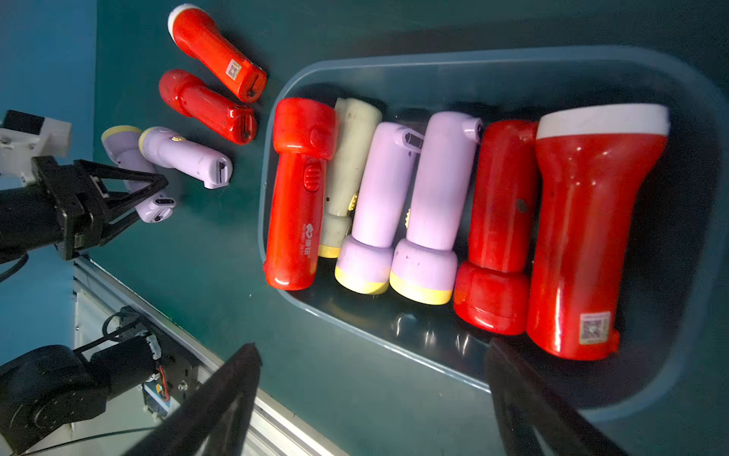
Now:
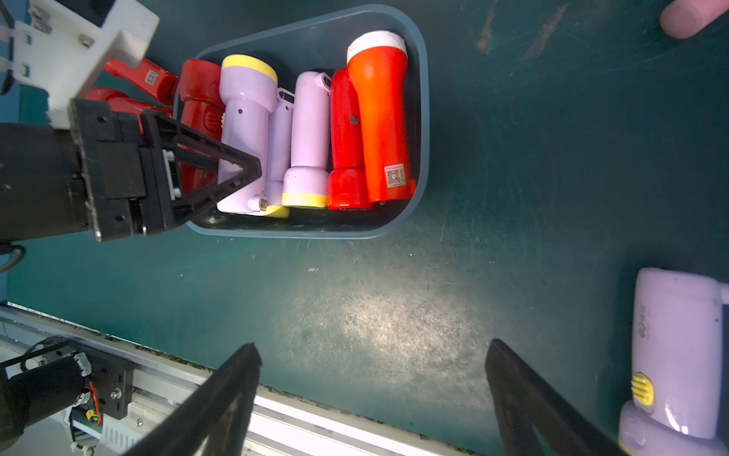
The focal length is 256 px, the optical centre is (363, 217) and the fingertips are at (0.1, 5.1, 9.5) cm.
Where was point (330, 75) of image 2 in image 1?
[487, 121]
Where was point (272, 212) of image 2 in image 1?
[373, 291]
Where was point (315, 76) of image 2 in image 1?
[465, 122]
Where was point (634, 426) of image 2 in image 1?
out of view
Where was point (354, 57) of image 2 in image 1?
[556, 138]
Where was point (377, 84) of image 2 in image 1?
[594, 191]
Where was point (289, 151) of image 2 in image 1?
[403, 211]
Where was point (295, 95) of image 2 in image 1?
[425, 140]
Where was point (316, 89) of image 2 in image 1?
[462, 141]
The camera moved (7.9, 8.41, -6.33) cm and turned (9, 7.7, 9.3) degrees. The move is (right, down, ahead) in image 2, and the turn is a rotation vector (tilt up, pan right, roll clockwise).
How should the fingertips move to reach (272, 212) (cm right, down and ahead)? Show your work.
Same point in image 1: (373, 291)
Lens distortion: small
Corrected for the turn = (373, 291) rotated by (-9, -7.7, -9.3) degrees = (354, 337)
Disparity in y = 337 - 212 = 125 px
Pixels from centre = 337 - 217 = 120 px
Depth = (focal length * move down - pixels from centre * move ahead) / disparity = (256 * 8.41 - 120 * (-6.33)) / 125 = (2152.96 - (-759.6)) / 125 = 2912.56 / 125 = 23.3 cm
Right of the camera = (x - centre x) * depth / focal length = (272 - 363) * 23.3 / 256 = -8.3 cm
Down from the camera = (y - centre y) * depth / focal length = (212 - 217) * 23.3 / 256 = -0.5 cm
Offset = (right, down, depth) - fingertips = (-8.3, -0.5, 23.3) - (0.1, 5.1, 9.5) = (-8.4, -5.6, 13.8) cm
Would closing now pinch that exact spot? no
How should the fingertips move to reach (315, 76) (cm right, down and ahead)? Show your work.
Same point in image 1: (465, 122)
Lens distortion: small
Corrected for the turn = (465, 122) rotated by (-9, -7.7, -9.3) degrees = (411, 157)
Disparity in x = 411 - 315 = 96 px
Pixels from centre = 411 - 363 = 48 px
Depth = (focal length * move right - pixels from centre * move ahead) / disparity = (256 * 7.9 - 48 * (-6.33)) / 96 = (2022.4 - (-303.84)) / 96 = 2326.24 / 96 = 24.2 cm
Right of the camera: about -4.5 cm
Down from the camera: about -12.3 cm
Offset = (right, down, depth) - fingertips = (-4.5, -12.3, 24.2) - (0.1, 5.1, 9.5) = (-4.6, -17.4, 14.7) cm
Would closing now pinch that exact spot? no
